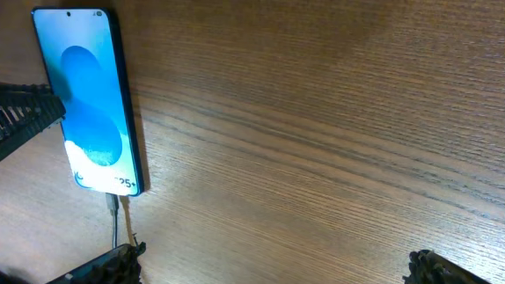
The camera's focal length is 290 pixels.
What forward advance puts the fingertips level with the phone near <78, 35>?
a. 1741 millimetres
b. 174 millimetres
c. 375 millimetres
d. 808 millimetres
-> b
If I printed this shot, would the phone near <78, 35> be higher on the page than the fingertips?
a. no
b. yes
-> b
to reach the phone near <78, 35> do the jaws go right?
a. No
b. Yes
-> a
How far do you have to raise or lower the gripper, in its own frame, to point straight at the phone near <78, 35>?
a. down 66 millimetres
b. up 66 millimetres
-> b
